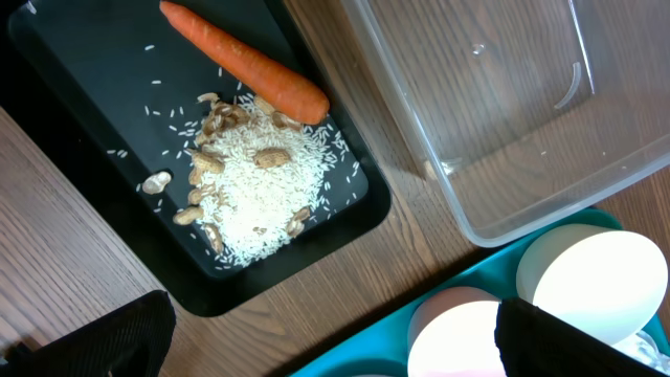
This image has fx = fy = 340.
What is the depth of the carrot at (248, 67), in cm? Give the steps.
True size ≈ 12.5 cm
Opposite edges: (169, 20), (325, 114)
Size in the image = sqrt((325 - 169)^2 + (114 - 20)^2) = 182 px
Depth = focal length * true size / size in the image = 340 * 12.5 / 182 = 23.4 cm
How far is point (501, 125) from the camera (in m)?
0.289
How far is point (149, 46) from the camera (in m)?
0.245
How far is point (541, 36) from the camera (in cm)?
27.0
